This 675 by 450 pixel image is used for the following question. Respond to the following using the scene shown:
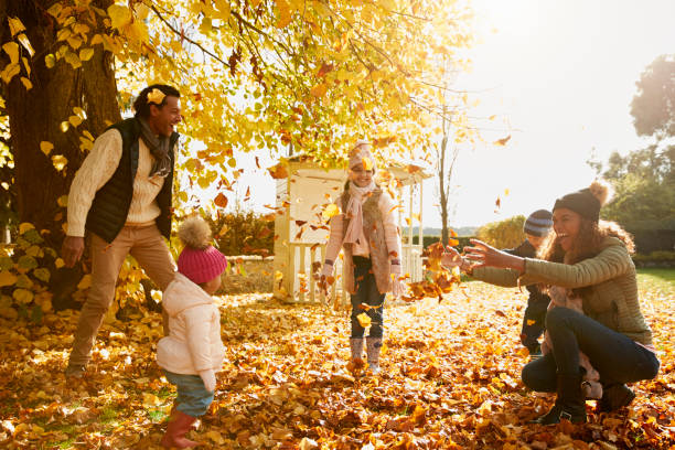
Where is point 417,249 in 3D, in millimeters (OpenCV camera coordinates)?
(2112, 655, 12078)

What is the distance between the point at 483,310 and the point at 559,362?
6303 mm

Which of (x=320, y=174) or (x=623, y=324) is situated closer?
(x=623, y=324)

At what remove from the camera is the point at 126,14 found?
7.61ft

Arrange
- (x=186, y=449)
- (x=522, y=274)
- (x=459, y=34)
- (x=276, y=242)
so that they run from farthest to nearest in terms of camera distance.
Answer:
(x=276, y=242) > (x=459, y=34) > (x=522, y=274) > (x=186, y=449)

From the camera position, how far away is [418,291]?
3.37m

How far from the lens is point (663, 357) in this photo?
4.48 meters

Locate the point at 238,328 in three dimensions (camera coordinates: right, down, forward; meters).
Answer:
(-1.28, 1.34, 5.95)

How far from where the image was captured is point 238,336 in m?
5.42

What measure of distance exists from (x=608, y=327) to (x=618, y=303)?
0.16 m

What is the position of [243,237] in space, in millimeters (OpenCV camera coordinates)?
(-3068, 413, 14883)

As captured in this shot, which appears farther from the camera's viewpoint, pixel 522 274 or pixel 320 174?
pixel 320 174

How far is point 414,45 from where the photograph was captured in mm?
5633

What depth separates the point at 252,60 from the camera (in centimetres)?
403

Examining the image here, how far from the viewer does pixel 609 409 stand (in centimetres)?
277

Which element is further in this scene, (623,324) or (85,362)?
(85,362)

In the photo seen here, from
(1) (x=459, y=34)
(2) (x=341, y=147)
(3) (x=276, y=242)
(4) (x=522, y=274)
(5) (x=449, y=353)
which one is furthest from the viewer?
(3) (x=276, y=242)

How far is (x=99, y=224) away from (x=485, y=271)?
274 cm

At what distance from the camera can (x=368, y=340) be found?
3896 mm

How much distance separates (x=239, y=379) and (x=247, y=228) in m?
11.7

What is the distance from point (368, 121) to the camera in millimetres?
6609

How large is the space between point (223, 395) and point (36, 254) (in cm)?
285

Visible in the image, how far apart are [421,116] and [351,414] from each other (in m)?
2.89
